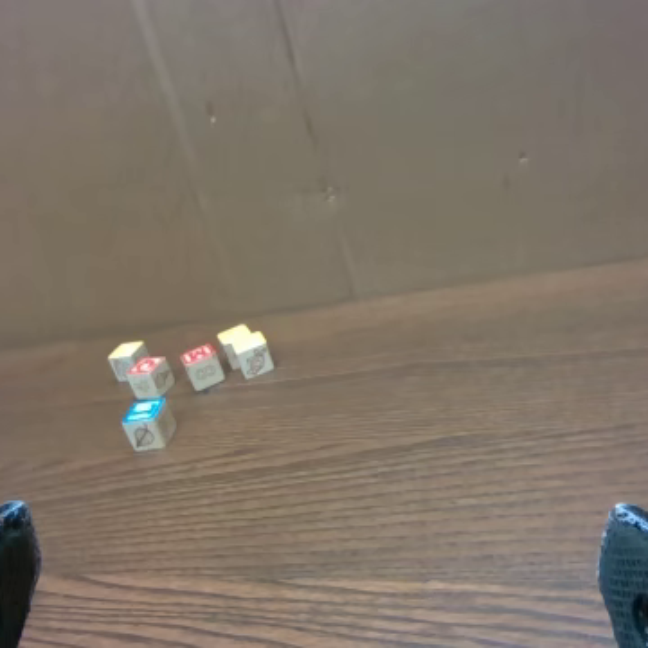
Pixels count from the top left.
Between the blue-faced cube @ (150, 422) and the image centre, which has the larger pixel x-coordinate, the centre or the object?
the centre
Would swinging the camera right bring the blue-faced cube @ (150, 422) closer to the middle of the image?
no
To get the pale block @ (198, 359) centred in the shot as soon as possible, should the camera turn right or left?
left
